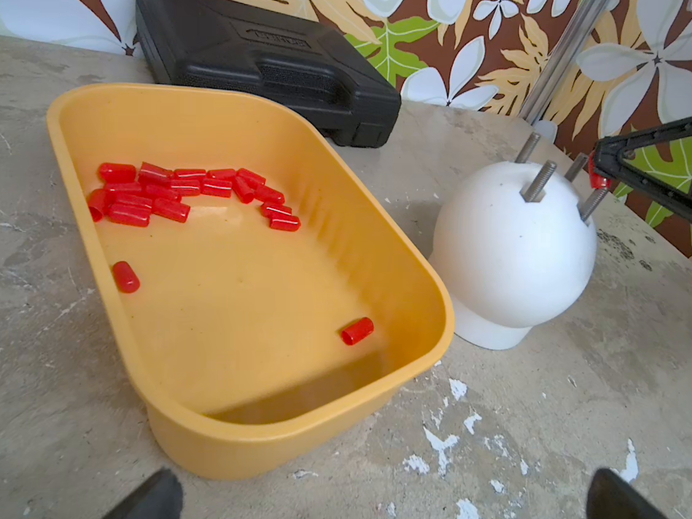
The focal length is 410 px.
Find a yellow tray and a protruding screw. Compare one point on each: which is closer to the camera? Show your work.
Yellow tray: pixel (252, 383), depth ≈ 22.6 cm
Protruding screw: pixel (534, 191), depth ≈ 27.0 cm
Depths: 22.6 < 27.0
Answer: yellow tray
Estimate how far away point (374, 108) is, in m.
0.44
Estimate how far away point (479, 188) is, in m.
0.29
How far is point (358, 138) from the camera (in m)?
0.45
